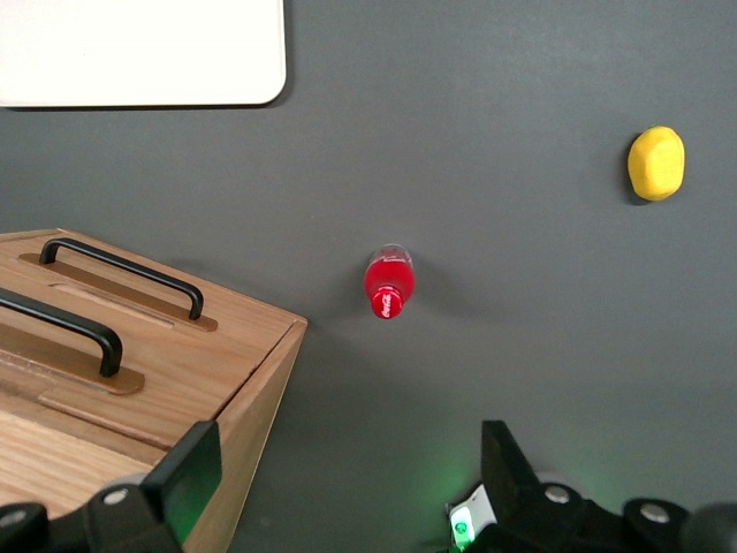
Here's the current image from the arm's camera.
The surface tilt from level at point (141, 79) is 1°.
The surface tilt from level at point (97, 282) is 89°.
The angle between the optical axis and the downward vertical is 13°.
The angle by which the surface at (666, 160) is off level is 2°.
